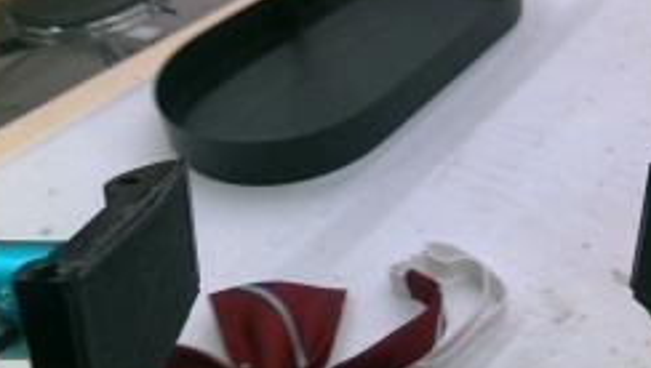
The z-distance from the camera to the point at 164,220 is 89 millimeters.
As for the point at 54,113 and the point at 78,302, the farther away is the point at 54,113.
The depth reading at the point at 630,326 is 215 millimeters.
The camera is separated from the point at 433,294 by 223 millimeters.
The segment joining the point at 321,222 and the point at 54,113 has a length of 262 millimeters.
